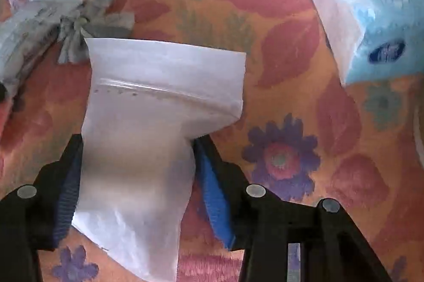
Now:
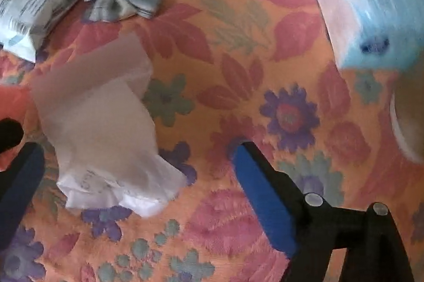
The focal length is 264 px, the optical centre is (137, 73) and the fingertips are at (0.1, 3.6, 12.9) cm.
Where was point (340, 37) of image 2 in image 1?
[342, 45]
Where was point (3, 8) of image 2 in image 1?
out of view
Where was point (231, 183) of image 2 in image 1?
[205, 246]
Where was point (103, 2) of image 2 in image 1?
[70, 42]
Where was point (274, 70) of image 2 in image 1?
[261, 100]
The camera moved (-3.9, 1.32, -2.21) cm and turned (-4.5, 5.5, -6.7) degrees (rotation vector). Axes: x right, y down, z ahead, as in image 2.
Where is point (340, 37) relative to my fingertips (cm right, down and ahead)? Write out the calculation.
Same point in image 1: (342, 45)
Lens distortion: too large to triangulate
Estimated depth ≈ 13.5 cm
Right of the camera ≈ 13.4 cm
Down from the camera ≈ -2.4 cm
Offset = (right, down, depth) − fingertips = (13.4, -2.4, 13.5) − (0.1, 3.6, 12.9) = (13.3, -6.0, 0.6) cm
If I closed now, would that point be between the fingertips? no
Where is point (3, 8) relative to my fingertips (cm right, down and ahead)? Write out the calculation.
Same point in image 1: out of view, so can't triangulate
Estimated depth ≈ 22.8 cm
Right of the camera ≈ -13.2 cm
Down from the camera ≈ -6.4 cm
Offset = (right, down, depth) − fingertips = (-13.2, -6.4, 22.8) − (0.1, 3.6, 12.9) = (-13.3, -10.0, 9.9) cm
If I closed now, would that point be between the fingertips? no
